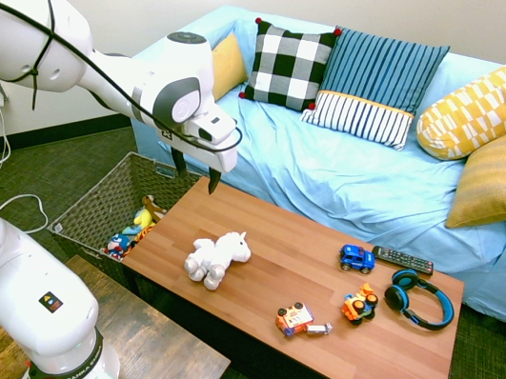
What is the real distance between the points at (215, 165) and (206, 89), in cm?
16.5
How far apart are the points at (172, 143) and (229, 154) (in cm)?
15.1
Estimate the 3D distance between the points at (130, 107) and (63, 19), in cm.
23.0
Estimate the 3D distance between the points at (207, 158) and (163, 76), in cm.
21.7
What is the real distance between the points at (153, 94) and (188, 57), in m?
0.086
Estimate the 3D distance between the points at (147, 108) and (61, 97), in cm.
20.5
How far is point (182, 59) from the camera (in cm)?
61.3
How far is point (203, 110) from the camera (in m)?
0.704
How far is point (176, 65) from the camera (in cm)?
61.1
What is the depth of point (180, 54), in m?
0.612
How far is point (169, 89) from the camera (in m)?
0.599
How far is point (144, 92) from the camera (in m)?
0.604
